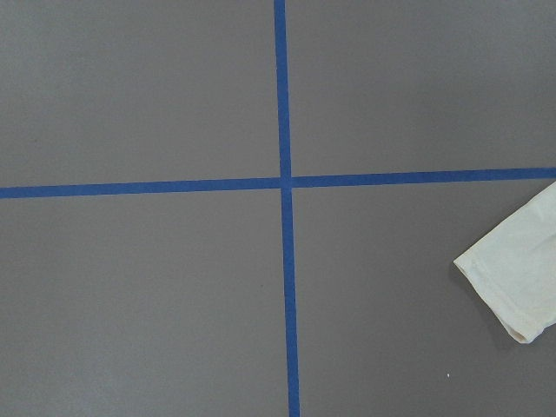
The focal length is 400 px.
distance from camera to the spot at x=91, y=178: 36.5 centimeters
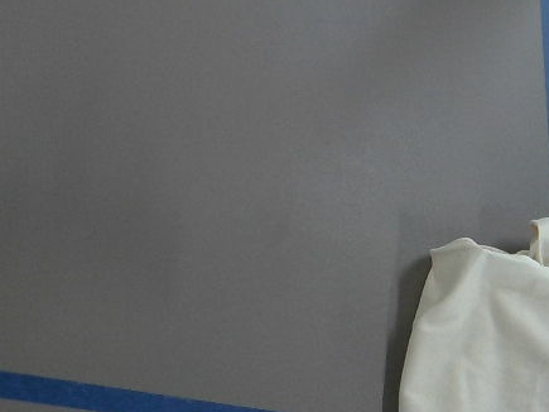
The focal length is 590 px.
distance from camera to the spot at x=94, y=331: 24.8 centimeters
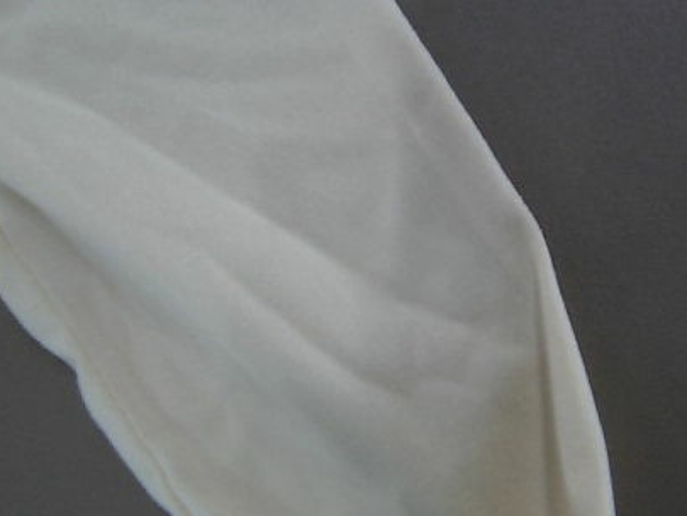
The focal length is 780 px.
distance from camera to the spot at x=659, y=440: 15.9 centimeters
